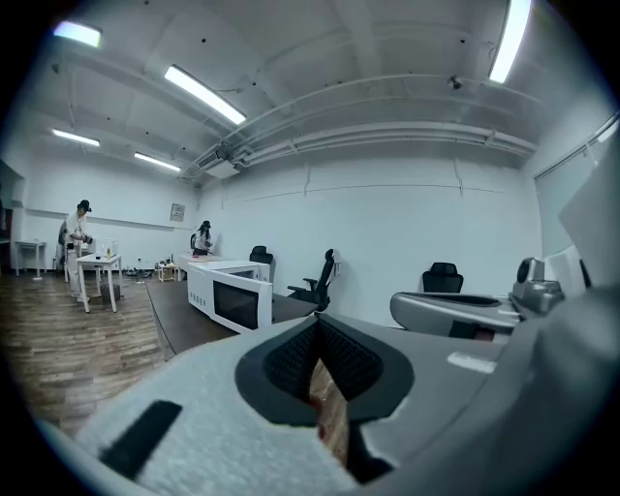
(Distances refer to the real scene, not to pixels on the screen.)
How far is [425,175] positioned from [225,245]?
4391mm

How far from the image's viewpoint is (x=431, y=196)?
166.8 centimetres

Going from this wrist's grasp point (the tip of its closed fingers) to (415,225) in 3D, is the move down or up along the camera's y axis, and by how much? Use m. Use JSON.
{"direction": "up", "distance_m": 0.342}

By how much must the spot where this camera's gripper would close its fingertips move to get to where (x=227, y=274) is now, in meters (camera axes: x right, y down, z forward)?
(-0.376, 0.068, 0.455)

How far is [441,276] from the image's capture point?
4.990 ft

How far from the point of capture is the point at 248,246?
10.000ft

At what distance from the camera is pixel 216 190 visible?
3.83 metres

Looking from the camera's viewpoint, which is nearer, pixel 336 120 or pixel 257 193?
pixel 336 120

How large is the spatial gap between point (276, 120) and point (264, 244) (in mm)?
2482

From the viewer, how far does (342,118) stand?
2011mm

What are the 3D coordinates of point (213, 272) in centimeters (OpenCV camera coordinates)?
(-45.2, 12.0, 58.2)

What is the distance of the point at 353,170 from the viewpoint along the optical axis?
2168 millimetres

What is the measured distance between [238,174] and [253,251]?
2308 mm

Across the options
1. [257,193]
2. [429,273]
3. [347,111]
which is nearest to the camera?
[429,273]

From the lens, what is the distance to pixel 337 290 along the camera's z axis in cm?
218.8

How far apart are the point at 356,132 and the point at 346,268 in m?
1.97

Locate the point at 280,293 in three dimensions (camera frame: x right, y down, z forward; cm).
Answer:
(-62.0, 88.2, 263.6)

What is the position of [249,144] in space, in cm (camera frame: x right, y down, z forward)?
(-130.6, -207.2, 249.3)

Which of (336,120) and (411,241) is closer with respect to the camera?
(411,241)

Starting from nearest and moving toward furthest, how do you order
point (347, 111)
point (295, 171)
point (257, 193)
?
point (347, 111)
point (295, 171)
point (257, 193)

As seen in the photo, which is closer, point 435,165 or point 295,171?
point 435,165

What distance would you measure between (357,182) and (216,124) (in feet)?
9.83

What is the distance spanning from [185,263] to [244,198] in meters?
1.94

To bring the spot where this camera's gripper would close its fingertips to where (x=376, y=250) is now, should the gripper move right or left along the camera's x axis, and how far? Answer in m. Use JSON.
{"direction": "right", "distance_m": 0.884}

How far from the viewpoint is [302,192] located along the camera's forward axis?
8.326 feet

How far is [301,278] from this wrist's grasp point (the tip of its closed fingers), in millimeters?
2415

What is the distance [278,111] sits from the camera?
2058mm
